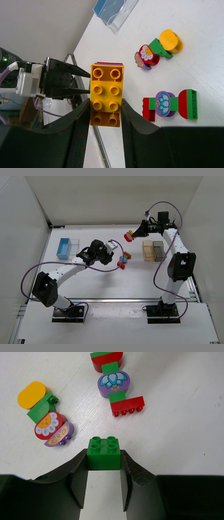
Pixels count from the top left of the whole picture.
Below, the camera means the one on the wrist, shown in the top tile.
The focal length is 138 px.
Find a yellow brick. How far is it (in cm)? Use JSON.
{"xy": [107, 91], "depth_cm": 13.3}
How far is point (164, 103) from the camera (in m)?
0.331
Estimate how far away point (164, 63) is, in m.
0.382
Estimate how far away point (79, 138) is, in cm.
8.9
